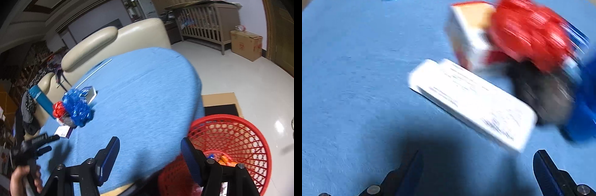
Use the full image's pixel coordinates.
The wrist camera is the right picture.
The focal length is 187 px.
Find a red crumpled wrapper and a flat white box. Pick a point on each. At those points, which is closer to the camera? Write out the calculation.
Red crumpled wrapper: at (529, 32), depth ≈ 13.6 cm
Flat white box: at (474, 102), depth ≈ 16.2 cm
Depths: 13.6 < 16.2
Answer: red crumpled wrapper
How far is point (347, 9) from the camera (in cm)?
23.3
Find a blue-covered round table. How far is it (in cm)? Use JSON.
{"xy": [326, 84], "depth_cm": 15.8}
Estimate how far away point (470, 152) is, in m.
0.156
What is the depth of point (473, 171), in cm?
14.8
